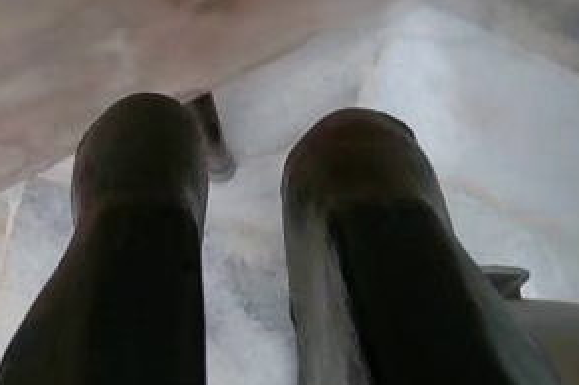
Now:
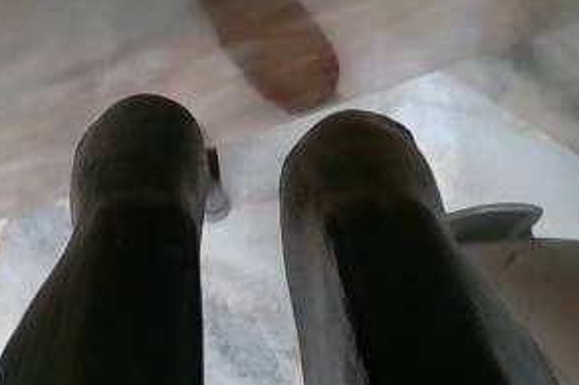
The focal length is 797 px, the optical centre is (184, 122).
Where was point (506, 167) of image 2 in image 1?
[506, 92]
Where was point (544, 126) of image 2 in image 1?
[538, 47]
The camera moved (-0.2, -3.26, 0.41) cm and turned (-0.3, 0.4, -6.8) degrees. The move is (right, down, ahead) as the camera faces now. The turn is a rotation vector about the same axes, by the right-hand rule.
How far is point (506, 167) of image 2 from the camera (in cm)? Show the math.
Same point in image 1: (506, 92)
Lens distortion: small
With the camera's turn undone = (506, 92) rotated by (0.3, -0.4, 6.8) degrees = (501, 126)
Shift in y = 126 - 167 = -41 px
Pixels from centre = 126 - 122 = 4 px
Depth = (focal length · move down - pixels from centre · move ahead) / shift = (797 · (-3.26) - 4 · 0.41) / (-41) = (-2598.22 - 1.64) / (-41) = -2599.86 / (-41) = 63.4 cm
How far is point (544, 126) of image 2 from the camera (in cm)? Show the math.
Same point in image 1: (538, 47)
Lens distortion: small
With the camera's turn undone = (538, 47) rotated by (0.3, -0.4, 6.8) degrees = (538, 85)
Shift in y = 85 - 126 = -41 px
Pixels from centre = 85 - 122 = -37 px
Depth = (focal length · move down - pixels from centre · move ahead) / shift = (797 · (-3.26) - (-37) · 0.41) / (-41) = (-2598.22 - (-15.17)) / (-41) = -2583.05 / (-41) = 63.0 cm
